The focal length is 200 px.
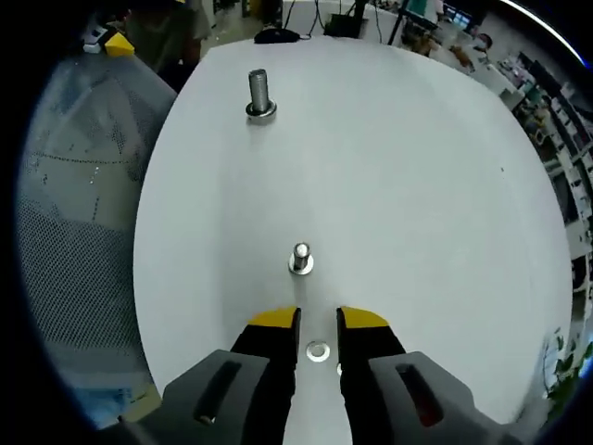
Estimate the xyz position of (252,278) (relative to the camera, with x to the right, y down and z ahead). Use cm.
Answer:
(-4.9, 4.9, 15.8)

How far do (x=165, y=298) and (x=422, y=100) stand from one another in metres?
0.51

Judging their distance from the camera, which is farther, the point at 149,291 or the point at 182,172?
the point at 182,172

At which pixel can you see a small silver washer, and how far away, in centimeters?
[318, 350], 14.1 centimeters

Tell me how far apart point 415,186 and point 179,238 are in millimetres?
265

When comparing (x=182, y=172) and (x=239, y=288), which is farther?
(x=182, y=172)

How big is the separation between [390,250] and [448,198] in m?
0.12

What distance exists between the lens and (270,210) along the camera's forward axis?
18.0 centimetres

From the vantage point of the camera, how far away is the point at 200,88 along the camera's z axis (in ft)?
0.82

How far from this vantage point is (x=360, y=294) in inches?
6.34

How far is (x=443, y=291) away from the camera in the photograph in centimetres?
16.6

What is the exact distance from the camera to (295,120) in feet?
0.74

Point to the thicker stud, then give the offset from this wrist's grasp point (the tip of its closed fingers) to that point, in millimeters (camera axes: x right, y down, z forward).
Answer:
(260,95), offset (-66, -196, 55)

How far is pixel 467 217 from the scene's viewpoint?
20.2cm

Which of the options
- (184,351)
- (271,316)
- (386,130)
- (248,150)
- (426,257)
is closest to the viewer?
(271,316)

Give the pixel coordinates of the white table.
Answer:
(417, 184)

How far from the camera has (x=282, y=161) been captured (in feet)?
0.66

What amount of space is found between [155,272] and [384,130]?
325 millimetres

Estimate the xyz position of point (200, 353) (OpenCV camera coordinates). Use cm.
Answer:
(-9.9, 12.1, 12.7)

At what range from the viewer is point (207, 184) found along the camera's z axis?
0.605 ft

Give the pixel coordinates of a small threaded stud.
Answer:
[300, 258]
